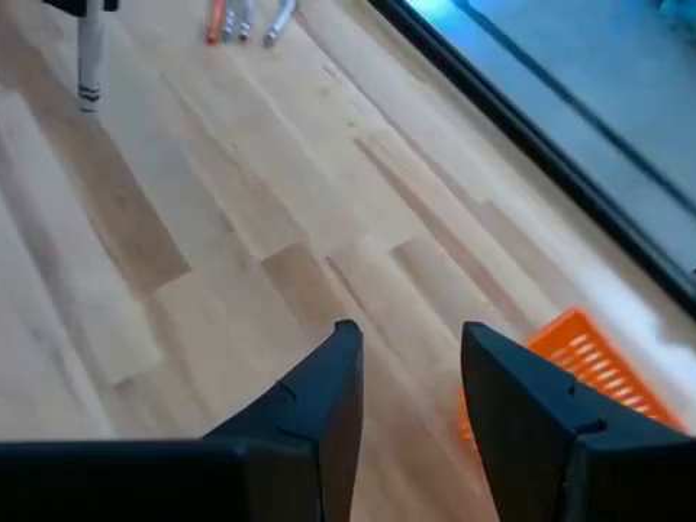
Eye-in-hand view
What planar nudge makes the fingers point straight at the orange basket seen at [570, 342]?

Right: 13 cm, down: 11 cm.

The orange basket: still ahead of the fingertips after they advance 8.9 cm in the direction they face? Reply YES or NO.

YES.

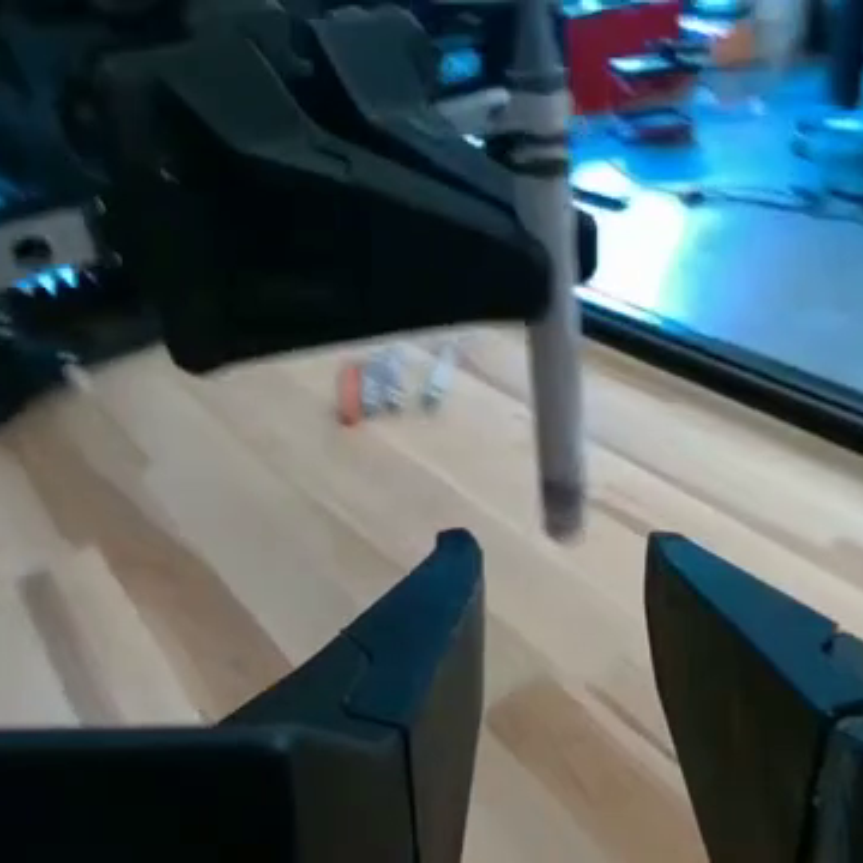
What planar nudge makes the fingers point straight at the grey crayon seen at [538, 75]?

Left: 1 cm, up: 6 cm.

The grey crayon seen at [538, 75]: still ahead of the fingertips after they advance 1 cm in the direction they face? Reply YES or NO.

YES.

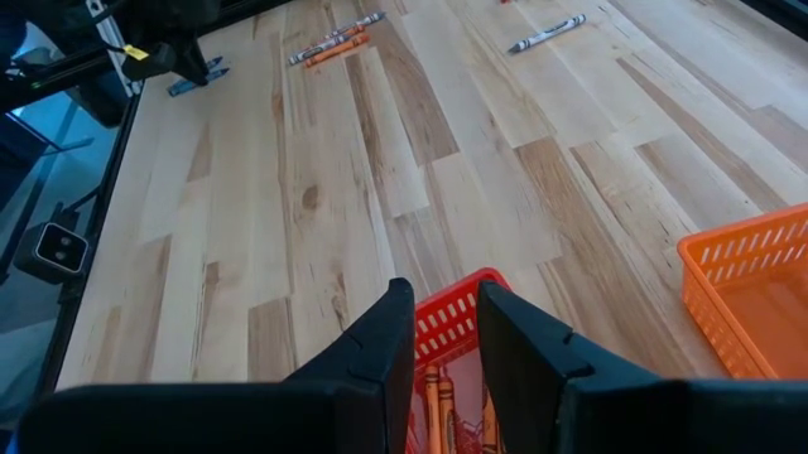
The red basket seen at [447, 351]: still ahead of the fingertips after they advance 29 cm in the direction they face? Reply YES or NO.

NO.

